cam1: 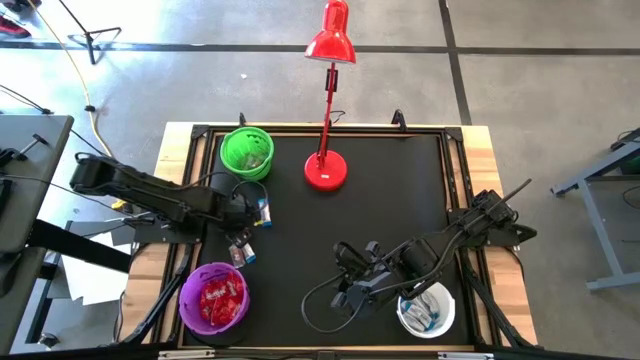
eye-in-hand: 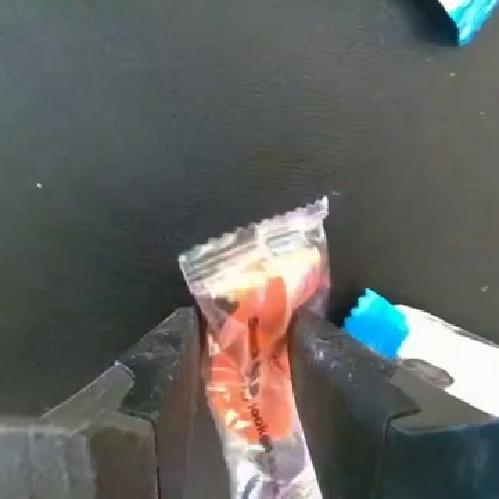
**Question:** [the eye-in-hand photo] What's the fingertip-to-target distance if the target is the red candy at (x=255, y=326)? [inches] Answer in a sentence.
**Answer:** I estimate 0.4in.

